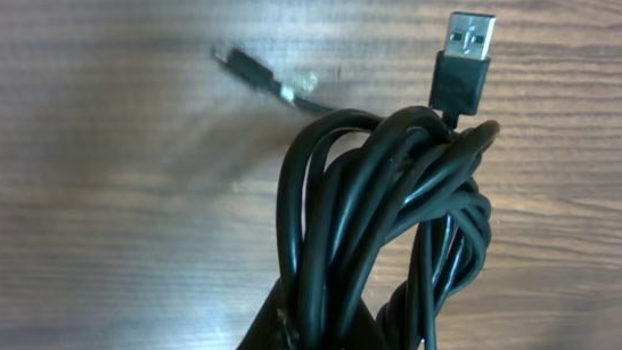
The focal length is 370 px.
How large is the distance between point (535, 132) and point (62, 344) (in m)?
0.284

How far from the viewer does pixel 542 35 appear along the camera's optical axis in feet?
0.700

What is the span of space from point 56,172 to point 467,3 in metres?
0.216

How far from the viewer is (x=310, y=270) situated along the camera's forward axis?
7.8 centimetres

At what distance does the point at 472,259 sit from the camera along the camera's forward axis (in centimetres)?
13.7

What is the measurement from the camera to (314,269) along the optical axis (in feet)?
0.255

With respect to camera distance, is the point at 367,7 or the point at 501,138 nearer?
the point at 367,7

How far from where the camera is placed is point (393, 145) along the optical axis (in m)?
0.090

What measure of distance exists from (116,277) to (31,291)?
3.4 centimetres

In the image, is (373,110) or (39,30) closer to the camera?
(39,30)

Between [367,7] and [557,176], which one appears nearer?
[367,7]

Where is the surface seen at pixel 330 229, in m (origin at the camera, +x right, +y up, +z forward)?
(0.004, -0.012, 0.082)

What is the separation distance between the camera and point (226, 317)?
19.7 centimetres

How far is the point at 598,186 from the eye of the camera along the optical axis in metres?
0.256

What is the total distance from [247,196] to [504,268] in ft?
0.595

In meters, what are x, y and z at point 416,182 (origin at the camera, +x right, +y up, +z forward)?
(0.027, -0.002, 0.096)

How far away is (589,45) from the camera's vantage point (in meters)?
0.225

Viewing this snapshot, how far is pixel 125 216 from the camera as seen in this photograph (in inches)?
6.74

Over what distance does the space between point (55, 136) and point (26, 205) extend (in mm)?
32

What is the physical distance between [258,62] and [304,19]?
0.098 ft

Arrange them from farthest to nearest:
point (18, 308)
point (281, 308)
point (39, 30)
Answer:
point (18, 308) > point (39, 30) > point (281, 308)

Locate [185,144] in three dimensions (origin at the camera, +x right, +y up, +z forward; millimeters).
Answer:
(-58, 14, 171)

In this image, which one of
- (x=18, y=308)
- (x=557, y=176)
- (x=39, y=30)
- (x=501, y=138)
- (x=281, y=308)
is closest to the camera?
(x=281, y=308)
